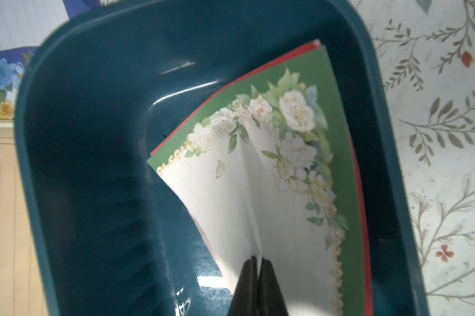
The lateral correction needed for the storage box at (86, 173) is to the left.
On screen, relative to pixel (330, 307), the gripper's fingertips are higher.
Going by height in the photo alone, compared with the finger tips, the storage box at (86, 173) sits higher.
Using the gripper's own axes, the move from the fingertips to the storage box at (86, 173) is 0.100 m to the left, 0.035 m up and 0.031 m forward.
